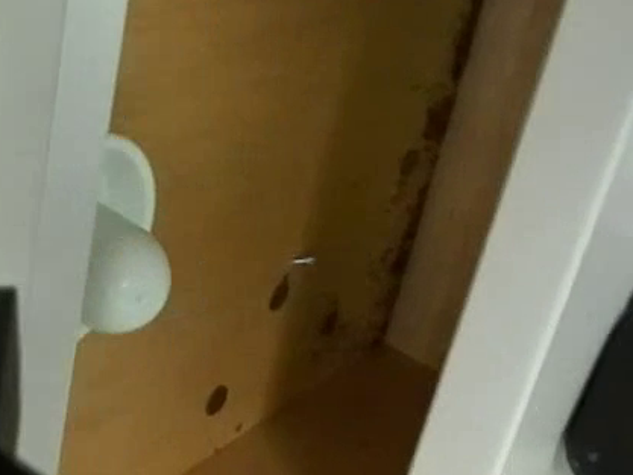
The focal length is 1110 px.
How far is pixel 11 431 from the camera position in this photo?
5.46 inches

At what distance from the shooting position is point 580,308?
53.1 centimetres

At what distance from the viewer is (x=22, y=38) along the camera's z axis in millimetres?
232

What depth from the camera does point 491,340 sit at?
525 millimetres

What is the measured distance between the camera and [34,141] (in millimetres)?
241

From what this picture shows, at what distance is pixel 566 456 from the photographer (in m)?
0.644

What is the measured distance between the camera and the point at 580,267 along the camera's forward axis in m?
0.497
